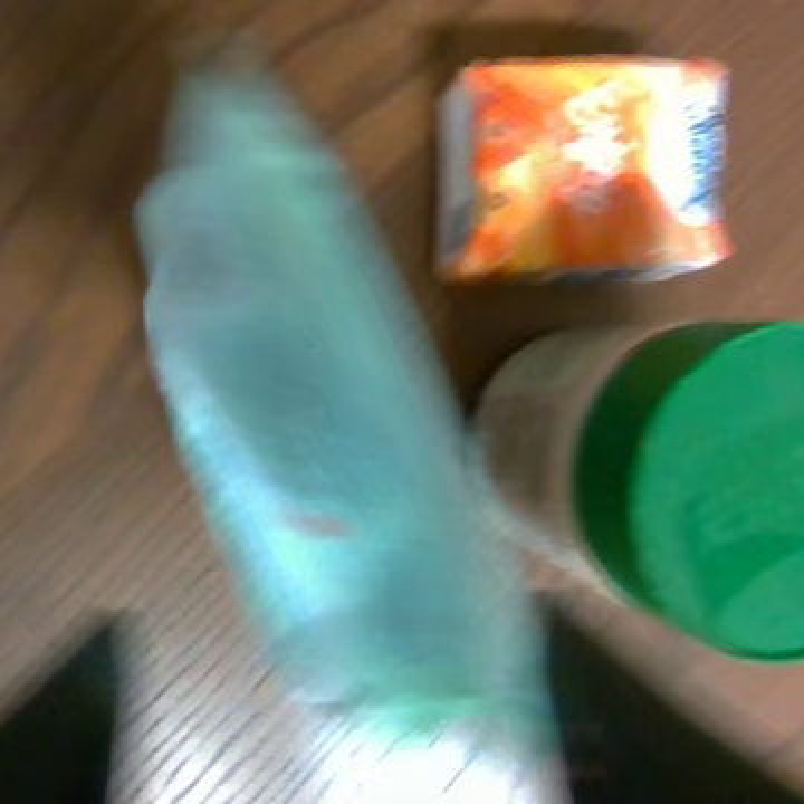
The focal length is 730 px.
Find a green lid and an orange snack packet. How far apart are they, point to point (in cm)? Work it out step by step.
Green lid: pixel (755, 481), depth ~ 13.1 cm
Orange snack packet: pixel (581, 137), depth ~ 18.4 cm
Offset across the image ~ 8.3 cm
Depth offset = 18.4 - 13.1 = 5.3 cm
Distance = sqrt(offset across the image**2 + depth offset**2) = sqrt(8.3**2 + 5.3**2) = 9.8 cm
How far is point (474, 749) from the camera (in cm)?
21.9
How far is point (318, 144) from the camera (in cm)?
20.1
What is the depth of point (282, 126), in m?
0.20
